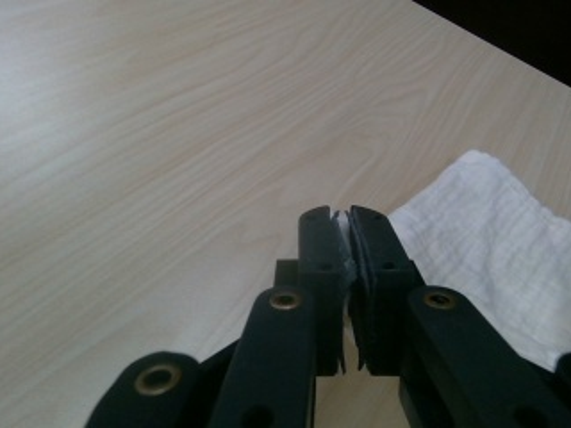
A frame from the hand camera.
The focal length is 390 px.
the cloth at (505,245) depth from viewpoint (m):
0.270
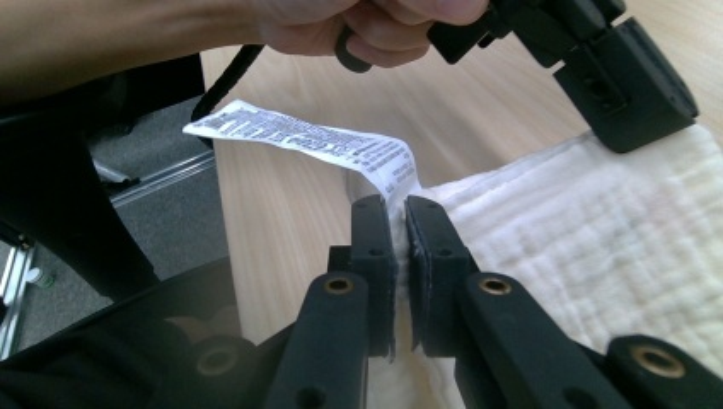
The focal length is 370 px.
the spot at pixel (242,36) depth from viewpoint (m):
0.190
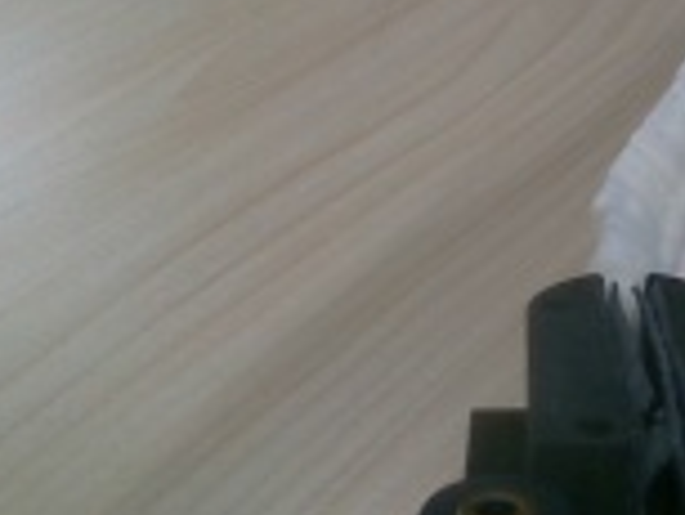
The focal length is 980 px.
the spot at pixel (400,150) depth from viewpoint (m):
0.298
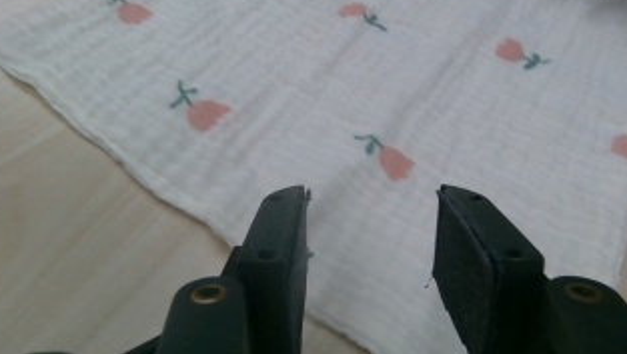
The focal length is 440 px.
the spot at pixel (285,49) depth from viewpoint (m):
0.213
